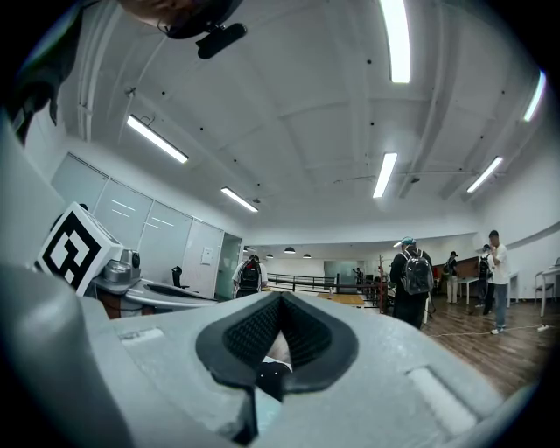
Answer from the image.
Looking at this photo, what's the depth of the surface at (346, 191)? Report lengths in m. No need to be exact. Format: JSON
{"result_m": 3.4}
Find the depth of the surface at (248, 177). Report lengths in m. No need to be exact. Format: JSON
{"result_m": 3.3}
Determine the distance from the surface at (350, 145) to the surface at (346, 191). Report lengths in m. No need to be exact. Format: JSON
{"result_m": 1.5}
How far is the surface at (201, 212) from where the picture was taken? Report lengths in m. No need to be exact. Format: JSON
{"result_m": 3.2}
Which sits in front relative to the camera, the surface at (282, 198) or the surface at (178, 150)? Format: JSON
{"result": "surface at (178, 150)"}
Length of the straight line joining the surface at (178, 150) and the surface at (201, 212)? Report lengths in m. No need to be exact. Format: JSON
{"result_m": 1.9}
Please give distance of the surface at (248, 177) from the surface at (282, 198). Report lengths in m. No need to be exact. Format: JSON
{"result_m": 1.3}
